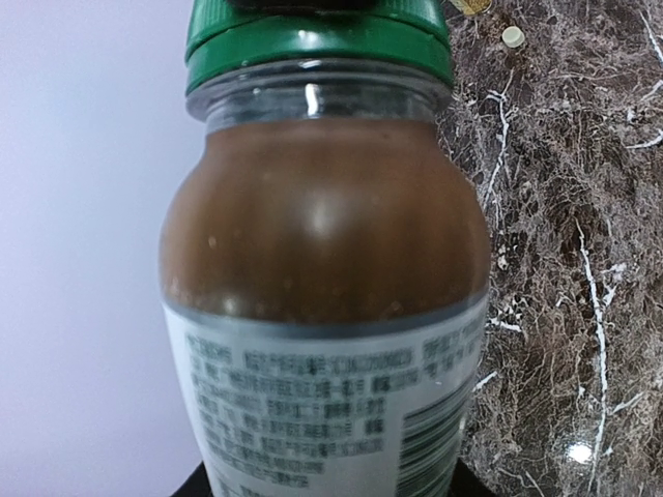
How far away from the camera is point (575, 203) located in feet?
1.001

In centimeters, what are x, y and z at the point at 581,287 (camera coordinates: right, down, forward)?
(25.8, 3.8, 28.8)

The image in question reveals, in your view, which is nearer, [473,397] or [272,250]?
[272,250]

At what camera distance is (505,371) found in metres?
0.338

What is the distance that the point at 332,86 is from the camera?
0.159 feet

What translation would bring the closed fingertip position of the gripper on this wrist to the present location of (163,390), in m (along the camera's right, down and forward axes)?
(-0.268, 0.181, 0.427)

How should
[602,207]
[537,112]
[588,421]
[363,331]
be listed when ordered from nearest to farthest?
1. [363,331]
2. [588,421]
3. [602,207]
4. [537,112]

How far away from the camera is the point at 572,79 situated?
312 mm

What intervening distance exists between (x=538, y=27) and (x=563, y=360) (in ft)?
1.357

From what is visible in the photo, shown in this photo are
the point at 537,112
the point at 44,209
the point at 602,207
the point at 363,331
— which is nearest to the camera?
the point at 363,331

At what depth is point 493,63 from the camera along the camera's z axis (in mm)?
404

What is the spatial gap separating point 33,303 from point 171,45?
0.490m

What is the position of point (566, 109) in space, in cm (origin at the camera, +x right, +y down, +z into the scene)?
(27.8, -16.0, 31.9)

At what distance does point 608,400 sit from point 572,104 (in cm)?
31.8

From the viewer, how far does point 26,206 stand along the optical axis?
0.397 metres

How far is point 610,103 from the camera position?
0.274 m

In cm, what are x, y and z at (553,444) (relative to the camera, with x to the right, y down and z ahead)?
(23.6, 19.9, 27.2)

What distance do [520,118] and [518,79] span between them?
0.059 metres

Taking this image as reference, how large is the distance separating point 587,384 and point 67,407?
0.687 m

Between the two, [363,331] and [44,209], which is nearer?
[363,331]

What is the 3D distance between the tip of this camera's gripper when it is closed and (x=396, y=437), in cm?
5.1

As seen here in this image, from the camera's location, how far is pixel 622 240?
259mm

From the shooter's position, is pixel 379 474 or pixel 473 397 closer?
pixel 379 474

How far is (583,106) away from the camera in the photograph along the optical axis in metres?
0.300

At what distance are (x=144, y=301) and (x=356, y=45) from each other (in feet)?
1.830

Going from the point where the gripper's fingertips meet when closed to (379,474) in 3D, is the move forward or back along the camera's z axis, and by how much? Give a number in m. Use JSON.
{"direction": "back", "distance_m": 0.043}

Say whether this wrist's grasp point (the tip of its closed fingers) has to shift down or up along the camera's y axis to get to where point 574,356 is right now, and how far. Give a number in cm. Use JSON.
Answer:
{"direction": "down", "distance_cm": 5.2}
